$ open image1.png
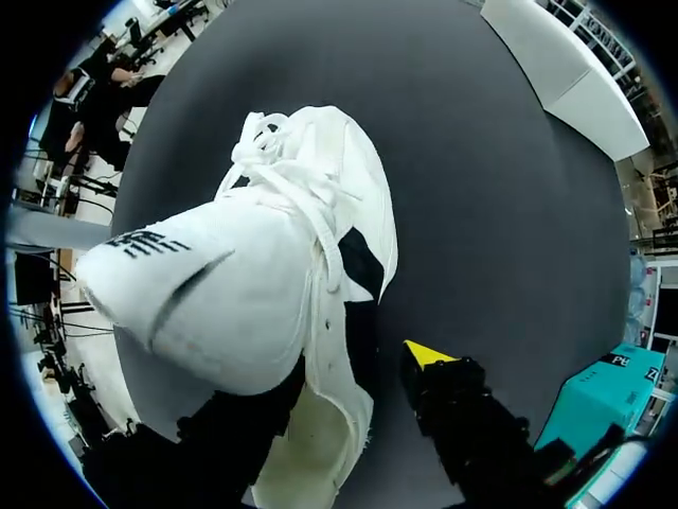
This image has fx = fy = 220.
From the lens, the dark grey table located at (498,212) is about 18.2 cm away.
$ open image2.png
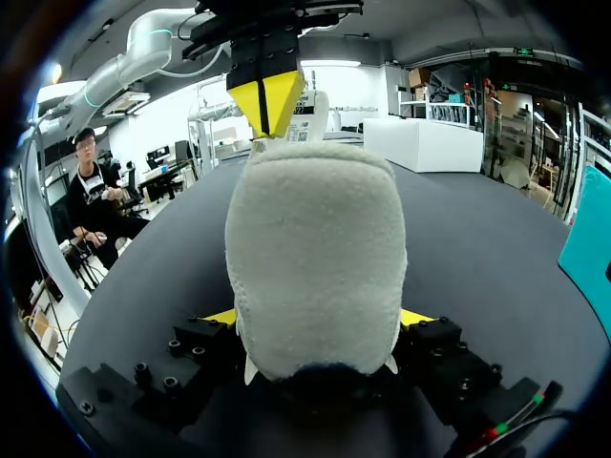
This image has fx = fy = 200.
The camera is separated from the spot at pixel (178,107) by 326.7 cm.
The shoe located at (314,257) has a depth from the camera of 5.7 cm.
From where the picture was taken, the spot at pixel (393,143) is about 53.4 cm away.
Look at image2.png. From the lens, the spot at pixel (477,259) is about 17.3 cm away.
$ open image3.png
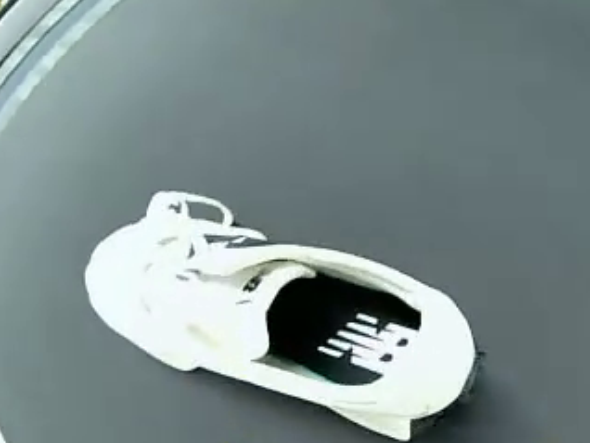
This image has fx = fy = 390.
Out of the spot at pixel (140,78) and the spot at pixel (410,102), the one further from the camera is the spot at pixel (140,78).
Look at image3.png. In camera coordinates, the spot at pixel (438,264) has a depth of 25.5 cm.
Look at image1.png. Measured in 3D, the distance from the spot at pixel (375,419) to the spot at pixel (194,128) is 38.9 cm.
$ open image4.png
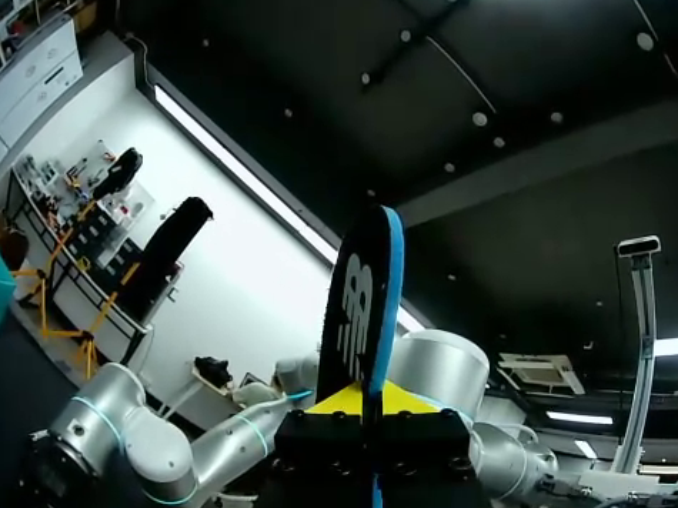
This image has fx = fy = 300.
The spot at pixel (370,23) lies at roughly 184.4 cm from the camera.
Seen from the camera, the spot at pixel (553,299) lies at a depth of 271.1 cm.
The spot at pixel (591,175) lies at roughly 160.5 cm from the camera.
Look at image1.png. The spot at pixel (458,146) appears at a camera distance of 18.5 cm.
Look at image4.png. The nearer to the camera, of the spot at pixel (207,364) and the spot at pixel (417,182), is the spot at pixel (207,364).
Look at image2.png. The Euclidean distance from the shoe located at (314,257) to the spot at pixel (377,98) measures 524.1 cm.
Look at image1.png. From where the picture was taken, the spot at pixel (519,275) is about 17.9 cm away.
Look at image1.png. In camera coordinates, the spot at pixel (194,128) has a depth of 18.9 cm.
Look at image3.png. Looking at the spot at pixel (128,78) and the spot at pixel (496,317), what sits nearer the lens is the spot at pixel (496,317).
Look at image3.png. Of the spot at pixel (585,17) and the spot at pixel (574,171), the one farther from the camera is the spot at pixel (585,17).
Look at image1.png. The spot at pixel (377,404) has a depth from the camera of 17.5 cm.
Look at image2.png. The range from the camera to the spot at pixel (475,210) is 27.2 cm.
